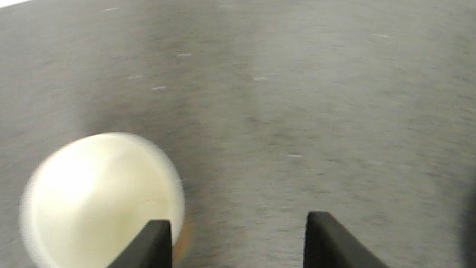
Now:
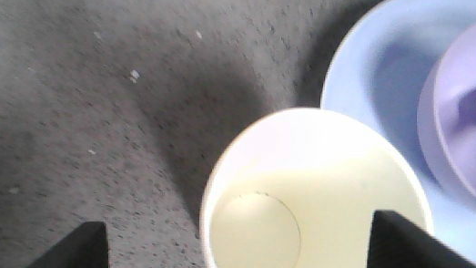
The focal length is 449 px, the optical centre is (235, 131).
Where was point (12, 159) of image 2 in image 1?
[217, 244]
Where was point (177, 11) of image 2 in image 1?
[351, 138]
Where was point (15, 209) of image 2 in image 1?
out of view
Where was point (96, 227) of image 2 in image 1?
on the gripper
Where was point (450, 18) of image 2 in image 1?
out of view
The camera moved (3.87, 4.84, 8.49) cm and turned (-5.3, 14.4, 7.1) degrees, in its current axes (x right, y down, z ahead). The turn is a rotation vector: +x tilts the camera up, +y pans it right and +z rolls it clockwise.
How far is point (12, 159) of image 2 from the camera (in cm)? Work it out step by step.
In image 1: (217, 244)
Lens distortion: small
Corrected for the turn = (217, 244) rotated by (5.3, -14.4, -7.1) degrees = (114, 213)
Parallax in x = 114 - 12 = 102 px
Pixels from centre = 114 - 235 = -121 px
Depth = (focal length · move right - pixels from centre · move ahead) / parallax = (449 · 3.87 - (-121) · 8.49) / 102 = (1737.63 - (-1027.29)) / 102 = 2764.92 / 102 = 27.1 cm
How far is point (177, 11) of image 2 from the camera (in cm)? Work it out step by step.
In image 1: (351, 138)
Lens distortion: small
Corrected for the turn = (351, 138) rotated by (5.3, -14.4, -7.1) degrees = (234, 90)
Parallax in y = 90 - 11 = 79 px
Pixels from centre = 90 - 131 = -41 px
Depth = (focal length · move down - pixels from centre · move ahead) / parallax = (449 · 4.84 - (-41) · 8.49) / 79 = (2173.16 - (-348.09)) / 79 = 2521.25 / 79 = 31.9 cm
